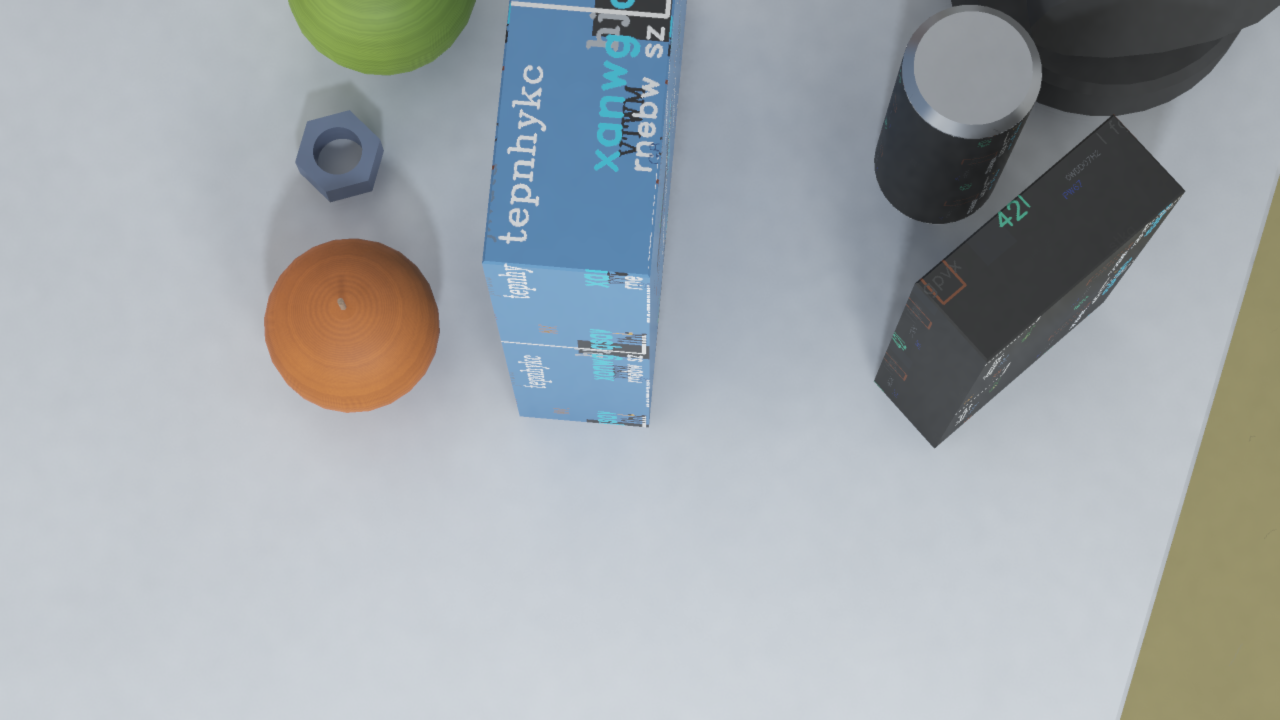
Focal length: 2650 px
the can at <956, 112> camera range = 100 centimeters
the box at <1024, 280> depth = 94 centimeters
the nut at <331, 132> depth (from camera) = 113 centimeters
depth of point <705, 20> = 115 centimeters
viewer distance to point <758, 319> = 112 centimeters
distance from camera to point <1082, 475> = 111 centimeters
Euclidean distance the can at <956, 112> to the nut at <331, 132> = 28 centimeters
viewer distance to point <1030, 358> = 108 centimeters
